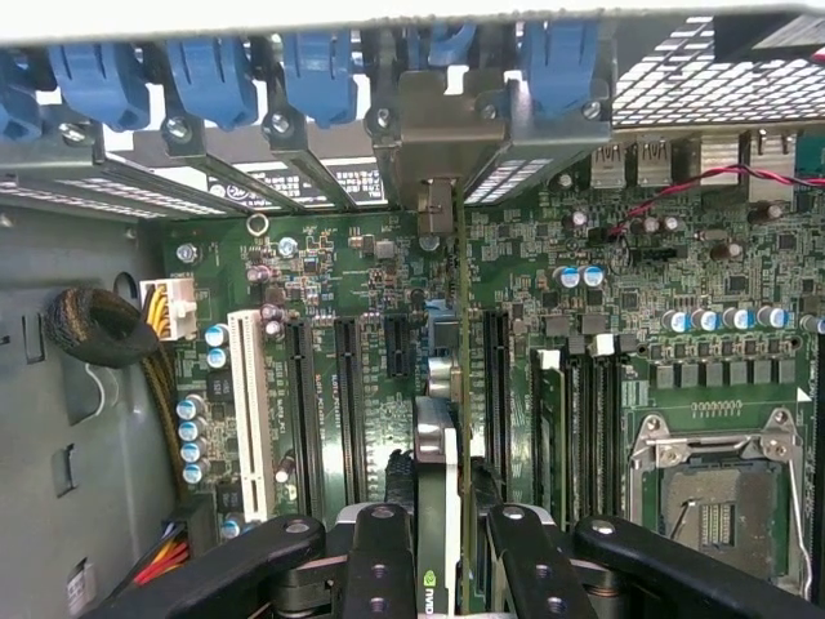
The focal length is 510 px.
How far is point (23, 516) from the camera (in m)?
0.139
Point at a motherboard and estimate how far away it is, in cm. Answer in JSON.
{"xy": [646, 360], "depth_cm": 21.4}
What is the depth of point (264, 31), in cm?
6.0
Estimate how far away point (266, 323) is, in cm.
20.6
